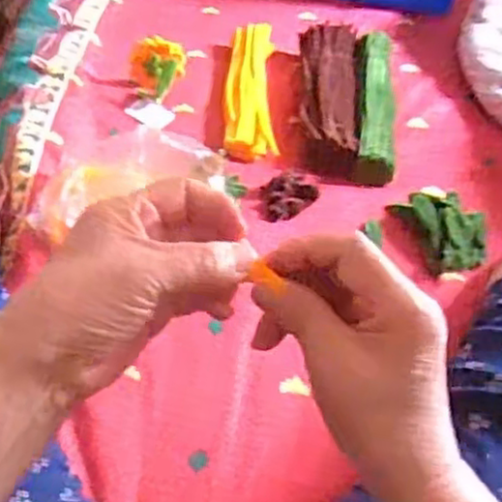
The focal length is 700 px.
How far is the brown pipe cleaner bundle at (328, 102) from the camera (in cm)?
93.4
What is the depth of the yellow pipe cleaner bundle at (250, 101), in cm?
94.4
